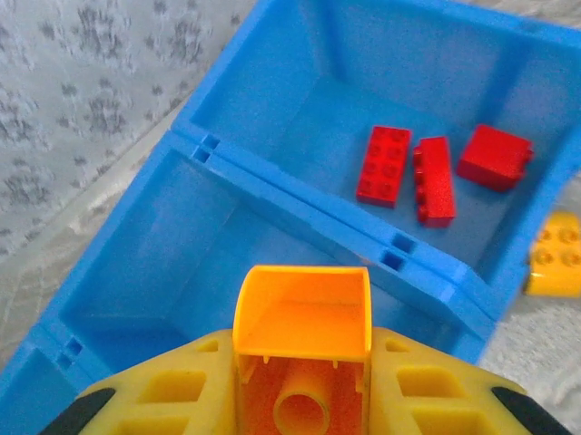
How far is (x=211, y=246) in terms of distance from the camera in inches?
13.04

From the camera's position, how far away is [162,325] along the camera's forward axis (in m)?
0.307

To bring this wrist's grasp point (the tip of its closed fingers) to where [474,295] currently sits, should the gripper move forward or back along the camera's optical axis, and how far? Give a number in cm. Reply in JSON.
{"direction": "forward", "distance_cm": 8.8}

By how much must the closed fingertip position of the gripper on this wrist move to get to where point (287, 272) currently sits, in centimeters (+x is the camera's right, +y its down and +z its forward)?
(-0.3, -2.2, -0.6)

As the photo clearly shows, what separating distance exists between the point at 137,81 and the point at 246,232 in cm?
20.1

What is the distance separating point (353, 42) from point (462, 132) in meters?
0.117

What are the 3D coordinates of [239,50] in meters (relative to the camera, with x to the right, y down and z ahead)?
(-0.039, -0.118, 0.248)

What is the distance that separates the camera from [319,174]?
323 millimetres

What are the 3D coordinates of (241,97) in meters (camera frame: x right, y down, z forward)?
(-0.041, -0.093, 0.273)

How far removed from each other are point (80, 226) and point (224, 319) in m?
0.206

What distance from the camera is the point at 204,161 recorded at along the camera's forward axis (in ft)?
0.776

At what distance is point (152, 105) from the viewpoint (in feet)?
1.311

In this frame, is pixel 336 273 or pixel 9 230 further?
pixel 9 230

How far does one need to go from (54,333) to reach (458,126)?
0.336m

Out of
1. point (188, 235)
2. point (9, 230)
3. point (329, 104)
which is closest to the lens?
point (188, 235)

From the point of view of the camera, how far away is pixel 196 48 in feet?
1.261

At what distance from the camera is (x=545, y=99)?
225 mm

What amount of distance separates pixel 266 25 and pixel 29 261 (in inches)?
14.35

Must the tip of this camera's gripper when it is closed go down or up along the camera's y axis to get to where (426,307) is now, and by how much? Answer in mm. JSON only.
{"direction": "down", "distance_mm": 23}

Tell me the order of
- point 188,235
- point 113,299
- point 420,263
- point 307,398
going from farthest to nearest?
point 188,235 > point 113,299 > point 420,263 > point 307,398

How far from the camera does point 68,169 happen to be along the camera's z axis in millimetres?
388

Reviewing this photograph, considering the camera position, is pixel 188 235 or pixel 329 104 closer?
pixel 188 235

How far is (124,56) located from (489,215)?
1.175 feet

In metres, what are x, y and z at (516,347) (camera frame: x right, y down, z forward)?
(0.157, 0.092, 0.250)

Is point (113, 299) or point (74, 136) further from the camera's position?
point (74, 136)

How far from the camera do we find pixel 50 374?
243 millimetres

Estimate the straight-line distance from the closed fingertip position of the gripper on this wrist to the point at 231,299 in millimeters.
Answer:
230
